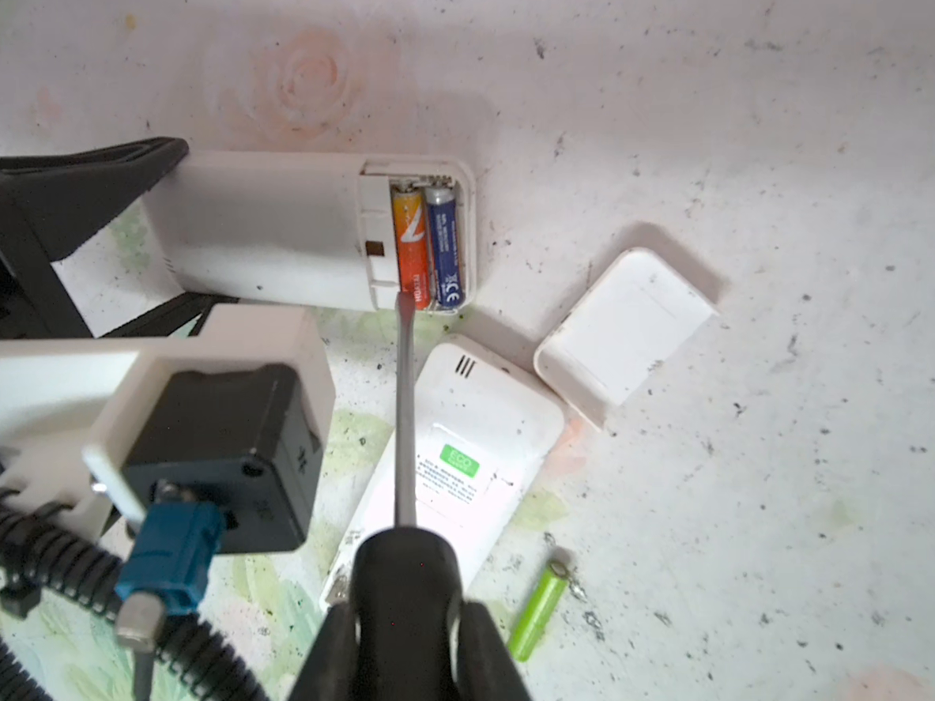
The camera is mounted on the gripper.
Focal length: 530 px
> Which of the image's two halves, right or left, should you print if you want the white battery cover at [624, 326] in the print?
Right
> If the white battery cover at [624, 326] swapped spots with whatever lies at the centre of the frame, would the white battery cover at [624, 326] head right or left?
Left
